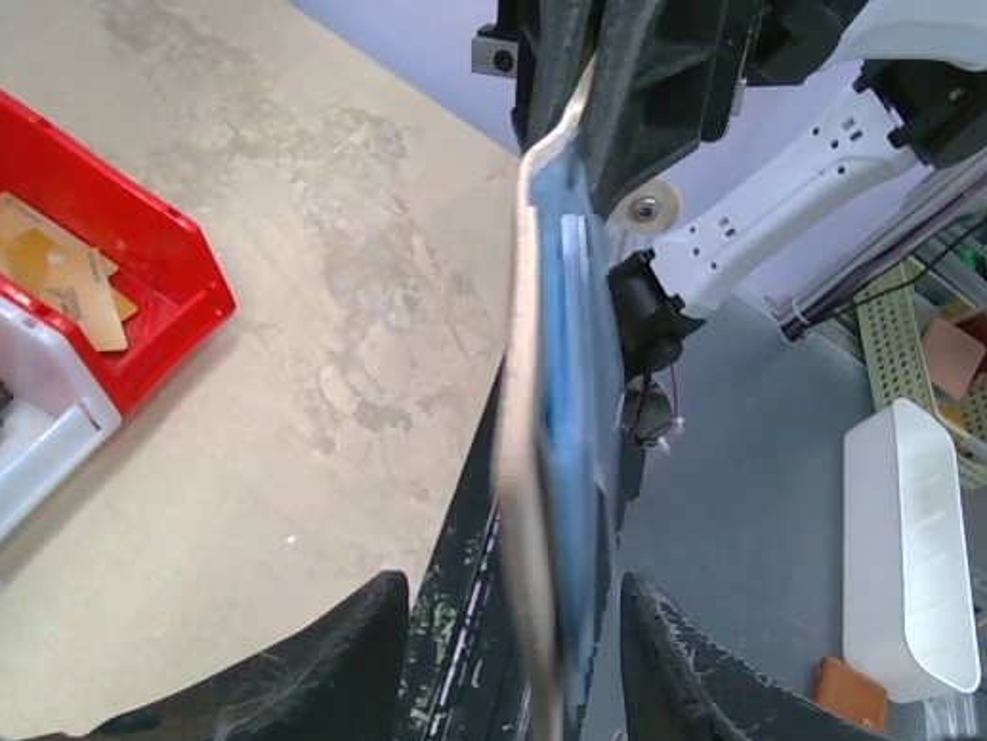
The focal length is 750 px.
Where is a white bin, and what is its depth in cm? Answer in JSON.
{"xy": [911, 621], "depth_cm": 70.0}
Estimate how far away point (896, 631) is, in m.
0.69
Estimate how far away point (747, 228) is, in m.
0.55
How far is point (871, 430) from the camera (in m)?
0.87
